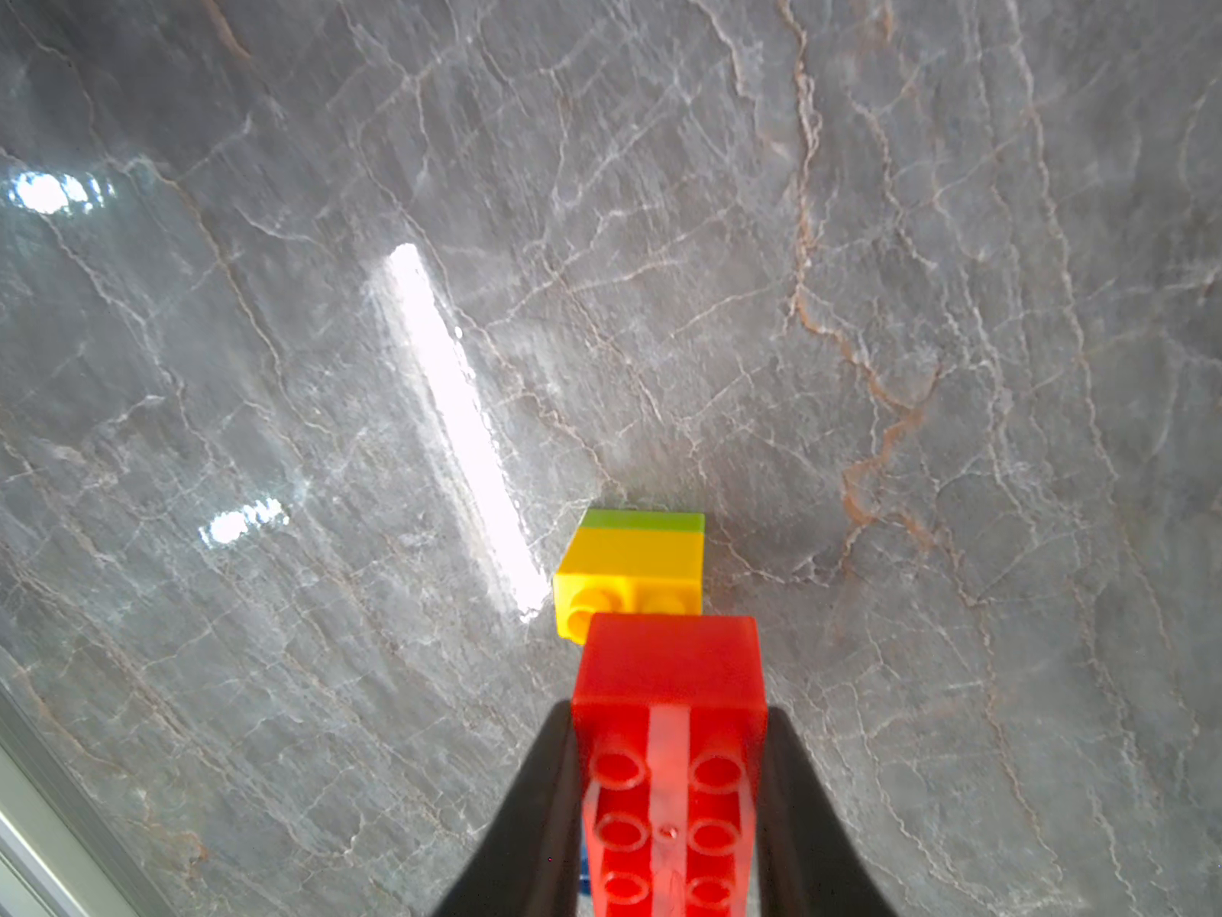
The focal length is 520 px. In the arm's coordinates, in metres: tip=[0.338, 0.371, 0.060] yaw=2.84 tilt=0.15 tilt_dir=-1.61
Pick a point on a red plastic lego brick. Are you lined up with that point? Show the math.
Red plastic lego brick: at (667, 793)
Spot straight below the gripper: (667, 738)
Gap right in the picture: about 0.000 m
Gap up in the picture: about -0.003 m
Picture right, in the arm's axes = (cos(yaw), sin(yaw)) = (cos(2.84), sin(2.84)) = (-0.955, 0.297)
Picture up, in the arm's axes = (-sin(yaw), cos(yaw)) = (-0.297, -0.955)
Move = gap right * picture right + gap up * picture up = 0.000 * (-0.955, 0.297) + (-0.003) * (-0.297, -0.955) = (0.001, 0.003) m
Goal = tip + move = (0.338, 0.371) + (0.001, 0.003) = (0.339, 0.374) m
Distance to move = sqrt(0.001^2 + 0.003^2) = 0.003 m
Lined up (within 0.02 m)? 0.003 < 0.02, so yes
